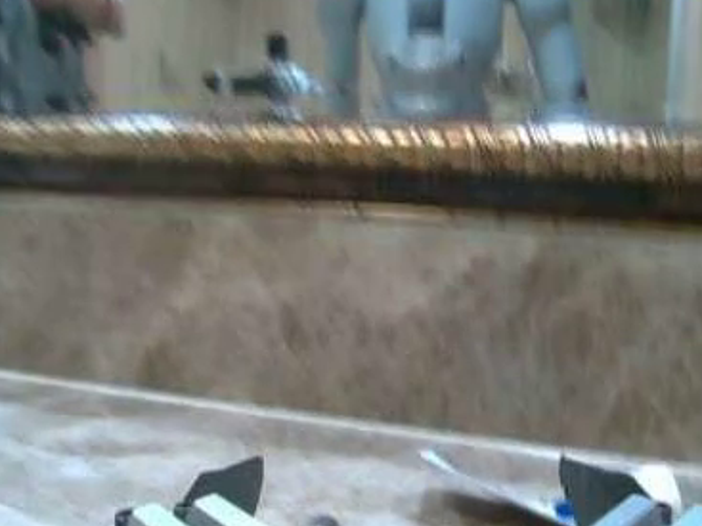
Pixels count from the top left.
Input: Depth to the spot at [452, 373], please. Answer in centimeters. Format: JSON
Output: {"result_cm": 46.8}
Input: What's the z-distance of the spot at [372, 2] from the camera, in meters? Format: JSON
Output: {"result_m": 1.193}
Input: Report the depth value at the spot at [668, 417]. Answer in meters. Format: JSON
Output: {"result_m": 0.426}
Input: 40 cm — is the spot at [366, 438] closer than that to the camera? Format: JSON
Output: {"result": false}
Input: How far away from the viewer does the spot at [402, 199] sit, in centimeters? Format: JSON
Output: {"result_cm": 46.7}
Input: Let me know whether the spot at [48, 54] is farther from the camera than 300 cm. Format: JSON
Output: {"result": false}
